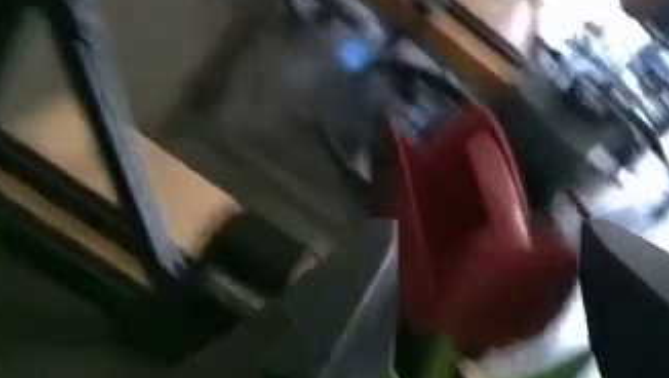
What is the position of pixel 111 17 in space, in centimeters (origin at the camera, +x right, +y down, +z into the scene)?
(-68.9, -54.4, 219.6)

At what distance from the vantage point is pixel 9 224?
0.572 meters

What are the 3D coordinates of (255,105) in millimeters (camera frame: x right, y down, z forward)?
(-240, -267, 2167)

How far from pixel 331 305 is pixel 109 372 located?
51.4 centimetres

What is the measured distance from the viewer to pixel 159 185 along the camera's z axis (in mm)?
693

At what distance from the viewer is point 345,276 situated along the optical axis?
3.25 inches

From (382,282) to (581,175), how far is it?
0.714 ft

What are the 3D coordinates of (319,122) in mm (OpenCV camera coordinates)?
(-44, -230, 2300)

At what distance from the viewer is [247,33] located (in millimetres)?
1601

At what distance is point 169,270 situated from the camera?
548 mm

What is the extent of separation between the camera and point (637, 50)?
11.906 ft

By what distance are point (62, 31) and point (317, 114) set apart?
1.875 m

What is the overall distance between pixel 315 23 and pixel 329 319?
279.1 cm

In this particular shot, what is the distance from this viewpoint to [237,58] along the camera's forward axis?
5.443 ft

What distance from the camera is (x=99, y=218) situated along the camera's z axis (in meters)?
0.610

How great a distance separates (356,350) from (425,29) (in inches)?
55.30

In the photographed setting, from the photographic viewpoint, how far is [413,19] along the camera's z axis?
1410 mm

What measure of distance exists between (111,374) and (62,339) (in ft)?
0.147
